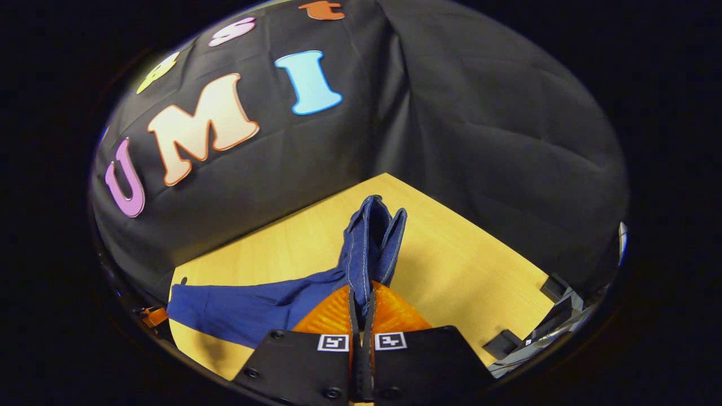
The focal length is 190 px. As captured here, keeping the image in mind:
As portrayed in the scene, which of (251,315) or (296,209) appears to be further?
(296,209)

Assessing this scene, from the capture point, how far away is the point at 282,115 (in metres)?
0.345

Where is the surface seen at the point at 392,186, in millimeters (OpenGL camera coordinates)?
(70, 53, -403)

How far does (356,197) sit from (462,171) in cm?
38.8

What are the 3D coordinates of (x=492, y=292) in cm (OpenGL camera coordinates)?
(15.7, -11.5, -15.0)

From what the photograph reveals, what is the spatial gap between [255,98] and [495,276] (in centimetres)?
57.5

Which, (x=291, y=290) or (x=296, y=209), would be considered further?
(x=296, y=209)

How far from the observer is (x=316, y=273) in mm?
238

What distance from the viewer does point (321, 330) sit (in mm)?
66

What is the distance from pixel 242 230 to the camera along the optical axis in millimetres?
399

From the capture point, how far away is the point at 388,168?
1.874 ft

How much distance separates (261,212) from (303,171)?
16.6 cm

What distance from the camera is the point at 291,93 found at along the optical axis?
324 millimetres

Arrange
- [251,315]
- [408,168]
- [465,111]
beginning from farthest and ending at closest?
[408,168]
[465,111]
[251,315]

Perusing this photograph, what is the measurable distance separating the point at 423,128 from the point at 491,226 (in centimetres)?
46.3

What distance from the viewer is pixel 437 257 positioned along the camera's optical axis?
22.1 cm

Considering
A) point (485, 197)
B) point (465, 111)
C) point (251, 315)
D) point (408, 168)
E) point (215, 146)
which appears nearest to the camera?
point (251, 315)

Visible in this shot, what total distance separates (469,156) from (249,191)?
0.641 metres

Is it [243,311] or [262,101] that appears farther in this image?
[262,101]

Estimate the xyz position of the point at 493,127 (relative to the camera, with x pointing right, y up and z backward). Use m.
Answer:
(0.359, 0.250, -0.348)

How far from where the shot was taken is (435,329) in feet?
0.188

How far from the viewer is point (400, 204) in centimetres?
33.9

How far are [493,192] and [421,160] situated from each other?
0.963 feet
